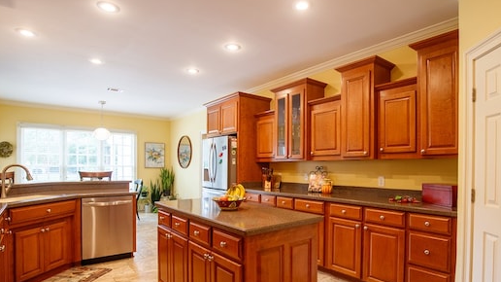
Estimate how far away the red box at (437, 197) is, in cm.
257.9
